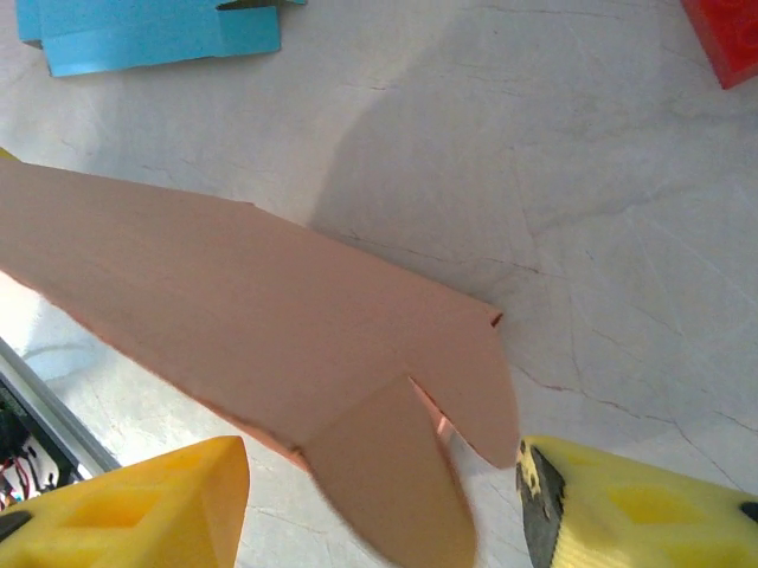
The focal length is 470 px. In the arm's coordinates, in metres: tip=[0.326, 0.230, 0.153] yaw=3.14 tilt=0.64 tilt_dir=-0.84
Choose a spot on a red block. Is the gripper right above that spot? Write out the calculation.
Red block: at (725, 36)
Going straight down, the gripper lands at: (513, 358)
Error right in the picture: about 0.078 m
Error up in the picture: about 0.120 m
Picture right, in the arm's axes = (cos(yaw), sin(yaw)) = (cos(3.14), sin(3.14)) = (-1.000, 0.002)
Picture up, in the arm's axes = (-sin(yaw), cos(yaw)) = (-0.002, -1.000)
Move = error right * picture right + error up * picture up = 0.078 * (-1.000, 0.002) + 0.120 * (-0.002, -1.000) = (-0.078, -0.120) m
Target = tip + move = (0.326, 0.230) + (-0.078, -0.120) = (0.248, 0.110) m
Length of the move = sqrt((-0.078)^2 + (-0.120)^2) = 0.143 m
Lined up (within 0.02 m)? 0.143 >= 0.02, so no
